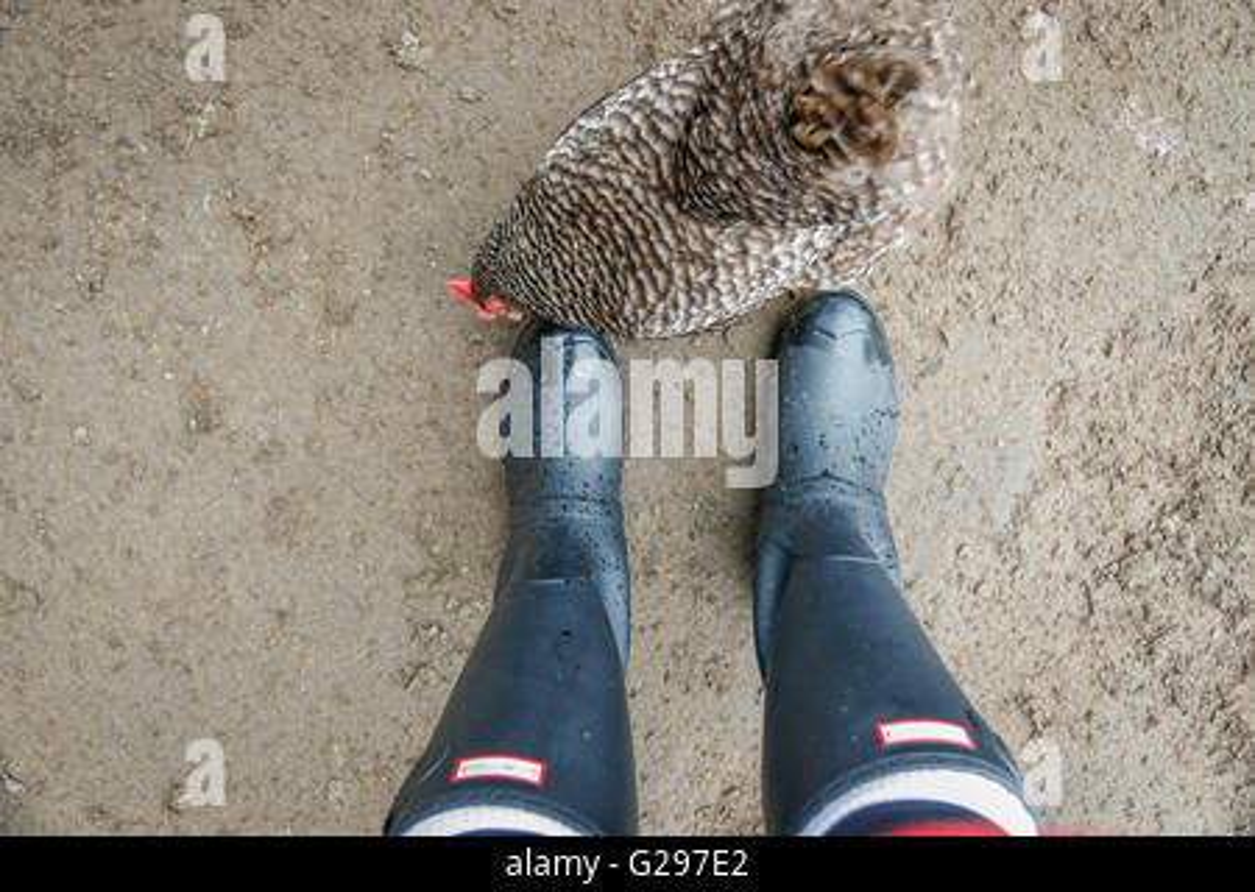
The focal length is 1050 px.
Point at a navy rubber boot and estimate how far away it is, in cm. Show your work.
Position in the image: (857, 617)
Edges: (807, 305), (891, 829)
Size in the image = sqrt((891 - 807)**2 + (829 - 305)**2) = 531 px
Physical size ~ 34.0 cm
Distance = focal length * physical size / size in the image = 1050 * 34.0 / 531 = 67.2 cm
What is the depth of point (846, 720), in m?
0.606
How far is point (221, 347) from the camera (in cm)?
87.6
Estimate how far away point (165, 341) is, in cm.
87.2
